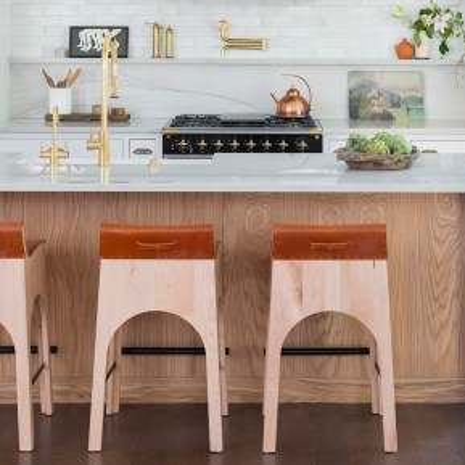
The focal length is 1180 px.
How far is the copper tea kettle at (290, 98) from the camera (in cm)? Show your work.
Opposite edges: (291, 74), (291, 117)
Actual span ≈ 26.8 cm
Span in the image = 117 - 74 = 43 px
Distance = focal length * actual span / span in the image = 1180 * 26.8 / 43 = 735.4 cm
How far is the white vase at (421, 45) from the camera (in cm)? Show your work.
Opposite edges: (422, 32), (422, 59)
Actual span ≈ 17.3 cm
Span in the image = 59 - 32 = 27 px
Distance = focal length * actual span / span in the image = 1180 * 17.3 / 27 = 756.1 cm
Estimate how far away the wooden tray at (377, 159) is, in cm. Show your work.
Opposite edges: (335, 155), (418, 157)
Actual span ≈ 33.3 cm
Span in the image = sqrt((418 - 335)^2 + (157 - 155)^2) = 83 px
Distance = focal length * actual span / span in the image = 1180 * 33.3 / 83 = 473.4 cm
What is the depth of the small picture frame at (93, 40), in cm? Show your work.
Opposite edges: (68, 42), (128, 42)
Actual span ≈ 38.2 cm
Span in the image = 128 - 68 = 60 px
Distance = focal length * actual span / span in the image = 1180 * 38.2 / 60 = 751.3 cm
